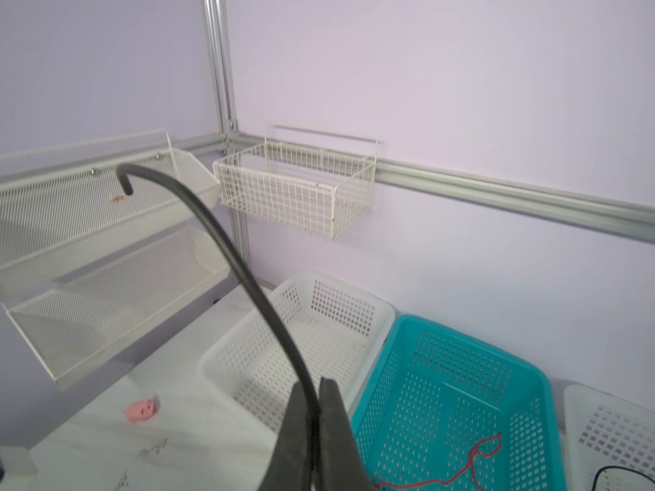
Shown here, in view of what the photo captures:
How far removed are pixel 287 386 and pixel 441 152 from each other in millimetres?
502

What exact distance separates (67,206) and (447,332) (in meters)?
0.71

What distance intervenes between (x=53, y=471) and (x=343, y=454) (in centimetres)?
64.7

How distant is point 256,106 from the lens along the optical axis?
23.92 inches

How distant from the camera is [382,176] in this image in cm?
50.8

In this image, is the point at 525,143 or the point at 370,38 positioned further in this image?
the point at 370,38

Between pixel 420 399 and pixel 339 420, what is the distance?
1.877 feet

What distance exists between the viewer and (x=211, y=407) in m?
0.53

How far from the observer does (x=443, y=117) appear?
0.44 meters

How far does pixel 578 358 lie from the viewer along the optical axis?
495 mm

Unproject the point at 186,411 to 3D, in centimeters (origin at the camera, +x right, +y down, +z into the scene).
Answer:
(-26.8, 29.4, 51.5)

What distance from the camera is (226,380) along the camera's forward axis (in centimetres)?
53.4

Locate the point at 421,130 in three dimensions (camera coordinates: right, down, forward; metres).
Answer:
(0.154, -0.180, 0.464)

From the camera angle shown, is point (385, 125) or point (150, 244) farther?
point (150, 244)

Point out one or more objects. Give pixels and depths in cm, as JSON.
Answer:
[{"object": "pink toy", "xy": [141, 409], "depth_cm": 48.9}]

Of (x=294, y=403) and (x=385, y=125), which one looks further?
(x=385, y=125)

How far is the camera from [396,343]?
1.829 feet

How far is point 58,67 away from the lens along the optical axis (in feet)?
1.25
